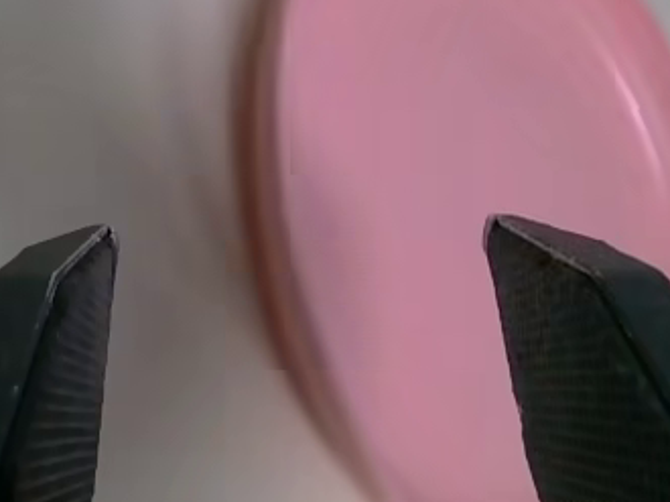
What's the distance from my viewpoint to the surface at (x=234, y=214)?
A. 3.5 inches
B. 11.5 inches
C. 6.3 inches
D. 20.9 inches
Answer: C. 6.3 inches
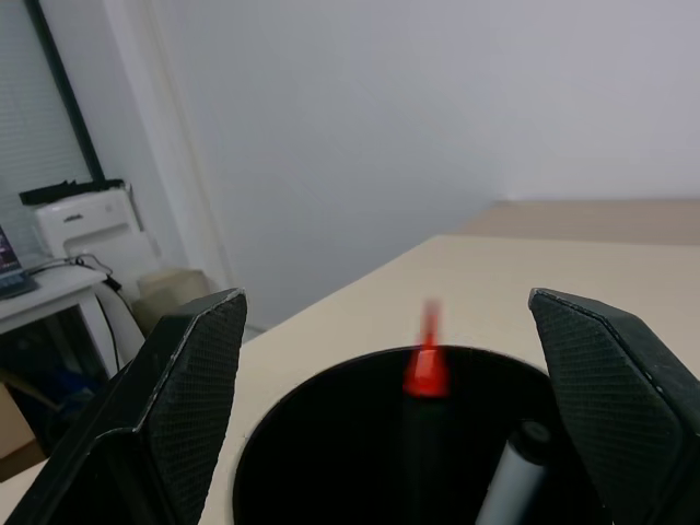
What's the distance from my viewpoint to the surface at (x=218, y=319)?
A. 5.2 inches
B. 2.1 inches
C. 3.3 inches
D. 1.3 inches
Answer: C. 3.3 inches
